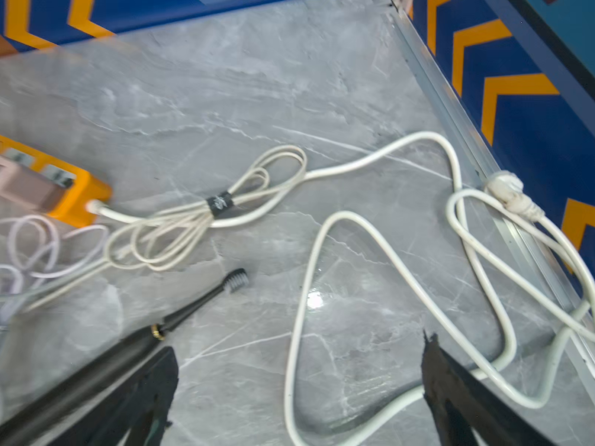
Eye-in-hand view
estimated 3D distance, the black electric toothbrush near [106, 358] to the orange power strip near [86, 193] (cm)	14.6
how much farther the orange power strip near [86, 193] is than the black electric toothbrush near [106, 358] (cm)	4.3
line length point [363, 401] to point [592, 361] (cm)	20.2
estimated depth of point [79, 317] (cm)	23.0
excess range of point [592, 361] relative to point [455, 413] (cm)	13.3
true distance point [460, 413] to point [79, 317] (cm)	29.2
